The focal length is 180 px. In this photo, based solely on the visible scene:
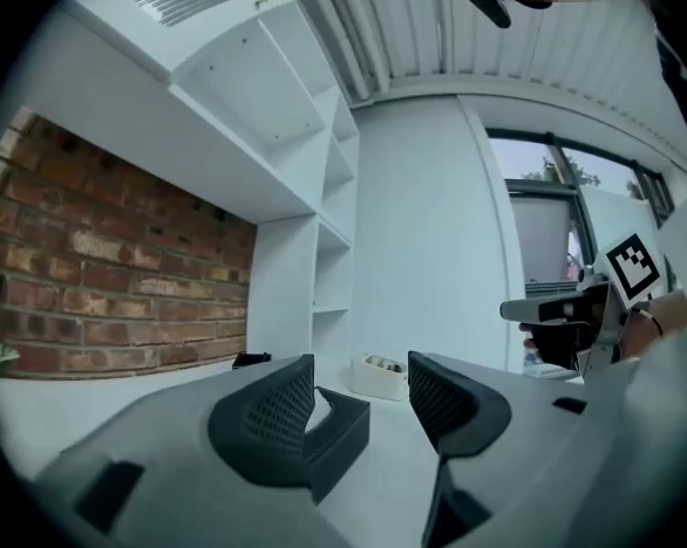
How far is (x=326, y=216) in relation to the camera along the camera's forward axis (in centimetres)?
50.1

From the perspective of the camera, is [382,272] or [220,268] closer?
[220,268]

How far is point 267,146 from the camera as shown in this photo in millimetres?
544

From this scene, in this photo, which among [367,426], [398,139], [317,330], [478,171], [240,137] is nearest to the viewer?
[367,426]

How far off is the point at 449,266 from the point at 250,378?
94.5 cm

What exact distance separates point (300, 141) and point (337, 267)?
0.484m

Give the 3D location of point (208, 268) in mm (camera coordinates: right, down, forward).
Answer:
(-397, -12, 456)

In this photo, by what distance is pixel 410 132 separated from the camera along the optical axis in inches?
39.88

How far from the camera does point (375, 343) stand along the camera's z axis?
887mm

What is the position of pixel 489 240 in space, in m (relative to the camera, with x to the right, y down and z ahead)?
(0.768, -0.173, 0.752)

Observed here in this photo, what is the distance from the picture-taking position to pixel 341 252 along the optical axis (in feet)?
2.313

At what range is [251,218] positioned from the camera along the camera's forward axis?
19.44 inches

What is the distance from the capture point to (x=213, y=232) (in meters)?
0.468

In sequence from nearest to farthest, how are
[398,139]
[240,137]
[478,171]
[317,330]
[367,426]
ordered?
[367,426]
[240,137]
[317,330]
[478,171]
[398,139]

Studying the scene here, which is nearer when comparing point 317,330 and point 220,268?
point 220,268

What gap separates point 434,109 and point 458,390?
1.778 metres

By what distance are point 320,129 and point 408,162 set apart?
74.5 centimetres

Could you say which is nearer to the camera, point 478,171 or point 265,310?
point 265,310

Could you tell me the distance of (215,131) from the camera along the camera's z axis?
0.186 metres

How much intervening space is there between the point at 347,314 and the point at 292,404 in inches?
22.87

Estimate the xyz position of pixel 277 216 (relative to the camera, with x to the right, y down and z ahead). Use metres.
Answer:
(-0.191, -0.165, 0.480)

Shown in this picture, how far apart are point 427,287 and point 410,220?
38.2cm

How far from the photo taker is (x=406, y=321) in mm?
850
